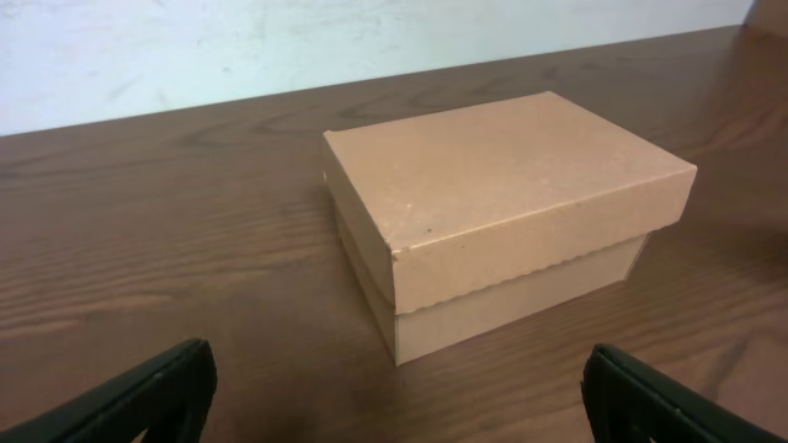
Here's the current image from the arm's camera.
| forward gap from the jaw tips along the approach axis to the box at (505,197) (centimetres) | 13 |
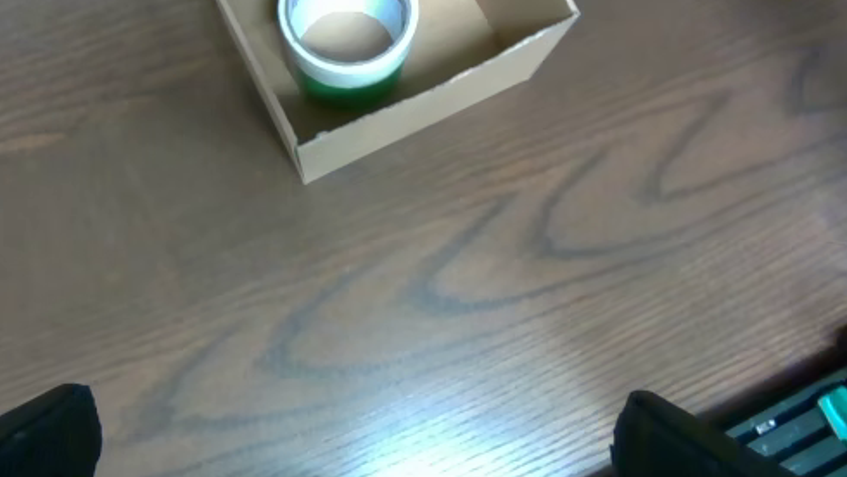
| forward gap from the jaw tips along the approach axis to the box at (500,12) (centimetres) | 37 |
